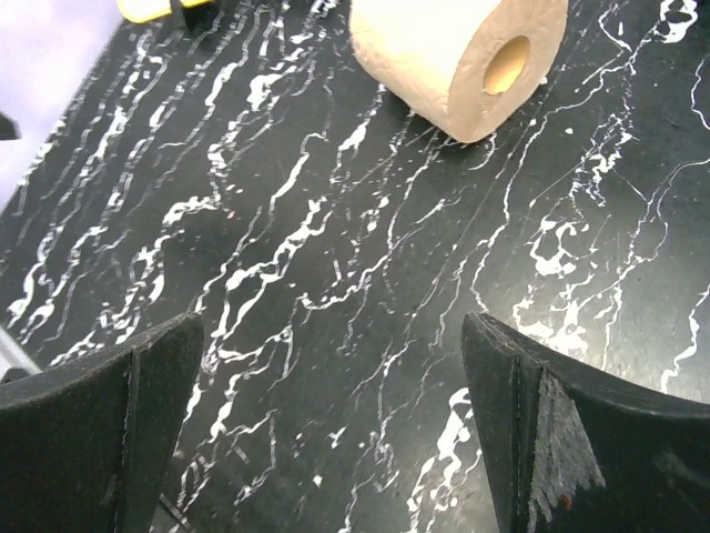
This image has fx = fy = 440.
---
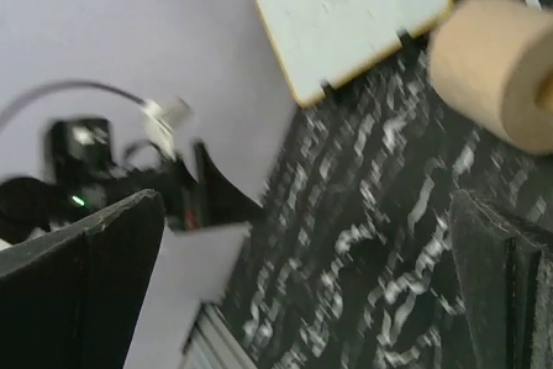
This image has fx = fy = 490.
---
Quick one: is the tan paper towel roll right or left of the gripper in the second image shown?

right

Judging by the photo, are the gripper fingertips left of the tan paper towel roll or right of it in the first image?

left

